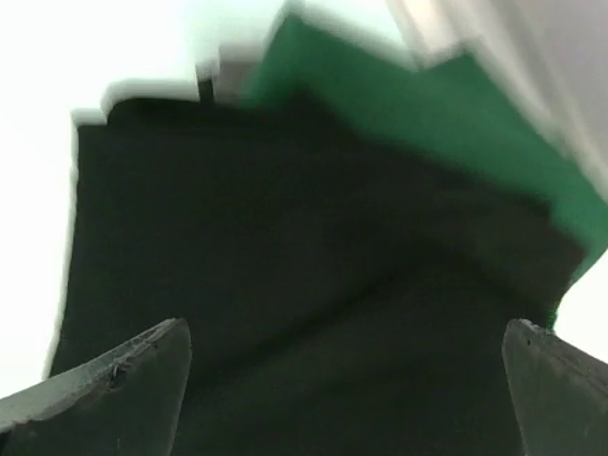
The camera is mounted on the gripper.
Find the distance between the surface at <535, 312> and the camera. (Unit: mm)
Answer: 243mm
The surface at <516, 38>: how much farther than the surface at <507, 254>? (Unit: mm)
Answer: 115mm
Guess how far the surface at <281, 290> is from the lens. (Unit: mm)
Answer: 229mm
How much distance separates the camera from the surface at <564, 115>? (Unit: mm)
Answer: 367mm
